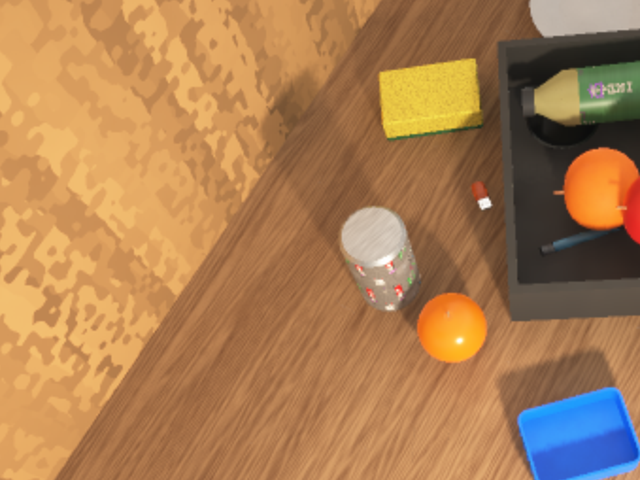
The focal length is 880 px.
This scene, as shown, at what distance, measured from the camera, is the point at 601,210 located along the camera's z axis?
2.814 feet

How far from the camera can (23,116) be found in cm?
71.3

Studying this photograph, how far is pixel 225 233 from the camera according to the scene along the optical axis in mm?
1024

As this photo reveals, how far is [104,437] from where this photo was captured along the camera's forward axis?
946mm

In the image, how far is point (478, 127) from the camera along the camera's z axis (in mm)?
1007

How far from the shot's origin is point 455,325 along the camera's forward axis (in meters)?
0.843

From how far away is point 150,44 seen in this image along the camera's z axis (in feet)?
2.628

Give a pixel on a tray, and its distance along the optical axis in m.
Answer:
[578,441], 0.824 m
